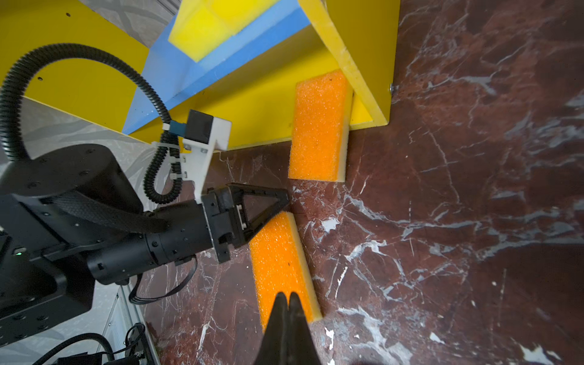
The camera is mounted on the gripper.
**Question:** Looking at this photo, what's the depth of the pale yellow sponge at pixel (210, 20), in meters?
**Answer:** about 0.170 m

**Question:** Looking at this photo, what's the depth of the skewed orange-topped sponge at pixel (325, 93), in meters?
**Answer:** about 0.237 m

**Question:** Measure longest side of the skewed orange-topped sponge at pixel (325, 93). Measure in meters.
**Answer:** about 0.116 m

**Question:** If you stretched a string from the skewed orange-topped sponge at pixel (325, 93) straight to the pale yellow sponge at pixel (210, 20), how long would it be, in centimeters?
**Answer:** about 13.1 cm

